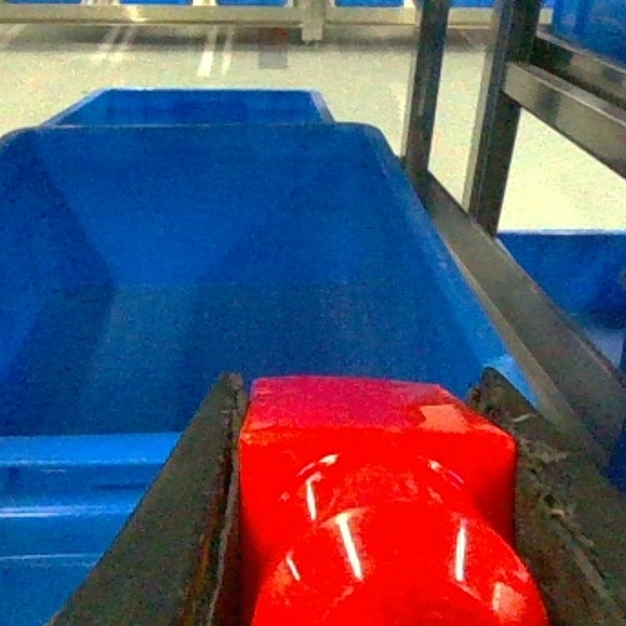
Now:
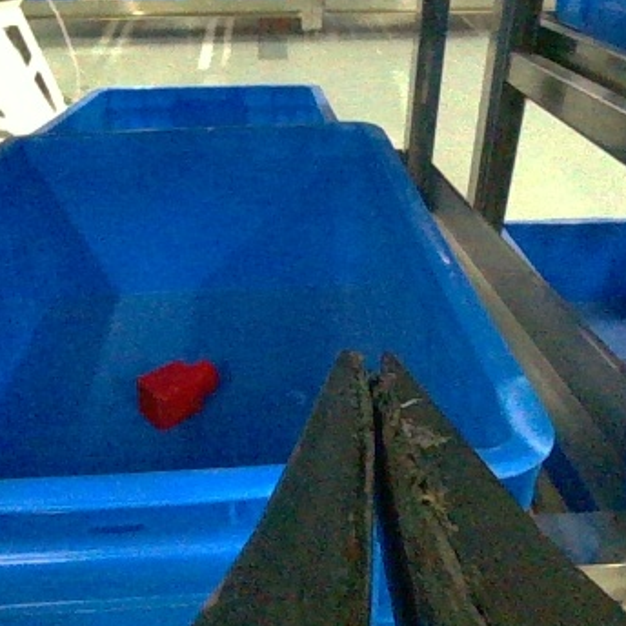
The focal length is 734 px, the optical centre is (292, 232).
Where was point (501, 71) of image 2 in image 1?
[497, 81]
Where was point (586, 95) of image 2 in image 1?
[581, 105]
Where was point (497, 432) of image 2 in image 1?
hidden
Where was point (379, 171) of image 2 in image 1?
[378, 172]
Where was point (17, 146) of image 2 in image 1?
[22, 137]
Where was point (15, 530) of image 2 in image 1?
[22, 485]
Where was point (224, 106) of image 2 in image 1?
[225, 109]
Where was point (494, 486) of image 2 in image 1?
on the gripper
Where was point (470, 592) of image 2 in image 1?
on the gripper
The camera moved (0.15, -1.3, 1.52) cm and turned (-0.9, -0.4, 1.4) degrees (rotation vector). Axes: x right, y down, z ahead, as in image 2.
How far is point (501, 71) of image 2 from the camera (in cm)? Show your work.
In image 1: (497, 81)
Lens distortion: small
With the camera's turn undone = (497, 81) rotated by (0.9, 0.4, -1.4) degrees = (499, 64)
Parallax in y = 64 - 71 = -7 px, too small to triangulate
Estimated depth ~ 100.0 cm
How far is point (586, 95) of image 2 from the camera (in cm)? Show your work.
In image 1: (581, 105)
Lens distortion: small
With the camera's turn undone = (581, 105) rotated by (0.9, 0.4, -1.4) degrees = (584, 86)
Parallax in y = 86 - 95 = -9 px, too small to triangulate
Estimated depth ~ 77.4 cm
